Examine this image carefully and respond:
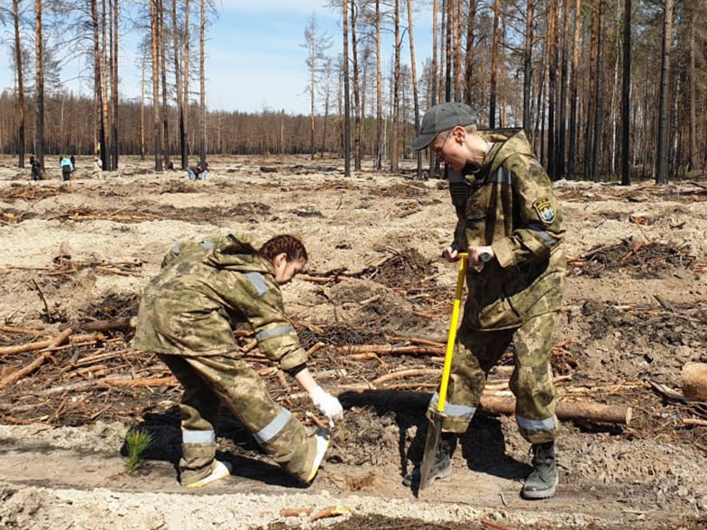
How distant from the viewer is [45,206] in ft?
62.4

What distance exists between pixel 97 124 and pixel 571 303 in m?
31.4

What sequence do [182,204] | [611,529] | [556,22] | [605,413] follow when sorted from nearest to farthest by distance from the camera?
[611,529], [605,413], [182,204], [556,22]

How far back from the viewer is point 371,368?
6.31 m

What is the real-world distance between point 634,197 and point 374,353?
1554 centimetres

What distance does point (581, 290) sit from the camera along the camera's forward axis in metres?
8.87

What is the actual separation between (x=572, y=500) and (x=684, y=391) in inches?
63.5

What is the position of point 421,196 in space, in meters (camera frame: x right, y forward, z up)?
(2.10, 21.50, 2.11)

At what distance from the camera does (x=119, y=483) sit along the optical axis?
172 inches

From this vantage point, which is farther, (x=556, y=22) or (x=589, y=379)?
(x=556, y=22)

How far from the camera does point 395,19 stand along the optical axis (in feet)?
118

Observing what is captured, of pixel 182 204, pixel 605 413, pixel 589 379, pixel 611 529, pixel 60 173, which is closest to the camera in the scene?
pixel 611 529

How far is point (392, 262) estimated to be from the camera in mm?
10112

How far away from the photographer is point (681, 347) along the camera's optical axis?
20.7 feet

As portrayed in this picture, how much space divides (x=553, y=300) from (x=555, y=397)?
581mm

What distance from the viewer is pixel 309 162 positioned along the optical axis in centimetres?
6164

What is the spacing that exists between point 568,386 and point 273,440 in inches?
103

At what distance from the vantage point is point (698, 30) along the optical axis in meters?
33.6

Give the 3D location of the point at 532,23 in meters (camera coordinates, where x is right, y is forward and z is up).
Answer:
(7.47, 28.82, 10.06)

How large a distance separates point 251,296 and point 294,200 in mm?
17185

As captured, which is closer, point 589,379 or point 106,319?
point 589,379

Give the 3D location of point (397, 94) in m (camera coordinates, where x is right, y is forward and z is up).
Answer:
(2.08, 32.95, 8.03)

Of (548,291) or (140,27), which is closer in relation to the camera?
(548,291)
